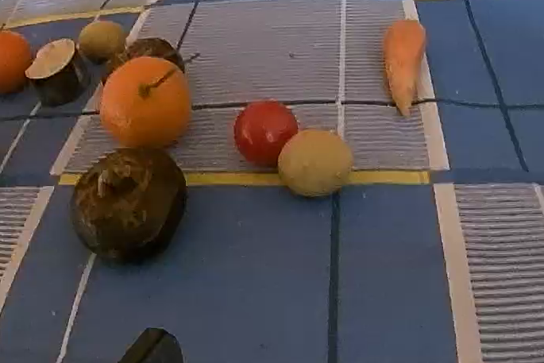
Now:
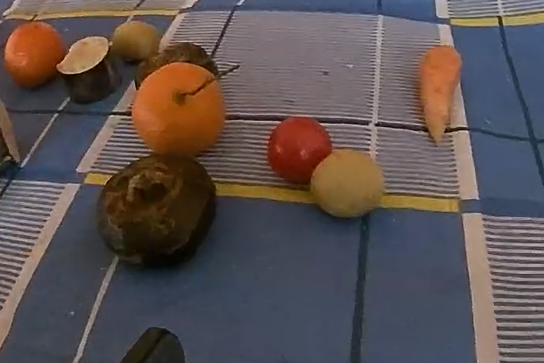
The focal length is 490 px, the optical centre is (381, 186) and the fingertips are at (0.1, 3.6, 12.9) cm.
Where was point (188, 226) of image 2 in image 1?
[160, 217]
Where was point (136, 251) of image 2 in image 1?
[112, 247]
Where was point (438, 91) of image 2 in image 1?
[403, 64]
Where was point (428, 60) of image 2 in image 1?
[392, 34]
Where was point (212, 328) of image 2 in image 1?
[189, 318]
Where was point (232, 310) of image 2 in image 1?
[208, 298]
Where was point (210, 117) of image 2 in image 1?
[176, 107]
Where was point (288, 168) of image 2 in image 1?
[256, 152]
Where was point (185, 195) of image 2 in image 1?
[155, 186]
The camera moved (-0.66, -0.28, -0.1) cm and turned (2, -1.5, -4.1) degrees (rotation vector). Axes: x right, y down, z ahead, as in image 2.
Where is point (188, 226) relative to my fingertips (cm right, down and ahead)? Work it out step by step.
In image 1: (160, 217)
Lens distortion: too large to triangulate
Depth by eye ≈ 15.6 cm
Right of the camera ≈ -6.5 cm
Down from the camera ≈ 1.4 cm
Offset = (right, down, depth) - fingertips = (-6.5, 1.4, 15.6) - (0.1, 3.6, 12.9) = (-6.6, -2.2, 2.7) cm
If I closed now, would that point be between the fingertips? no
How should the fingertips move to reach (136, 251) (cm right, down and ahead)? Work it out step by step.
In image 1: (112, 247)
Lens distortion: too large to triangulate
Depth by eye ≈ 15.1 cm
Right of the camera ≈ -8.3 cm
Down from the camera ≈ 2.2 cm
Offset = (right, down, depth) - fingertips = (-8.3, 2.2, 15.1) - (0.1, 3.6, 12.9) = (-8.4, -1.4, 2.2) cm
If I closed now, would that point be between the fingertips? no
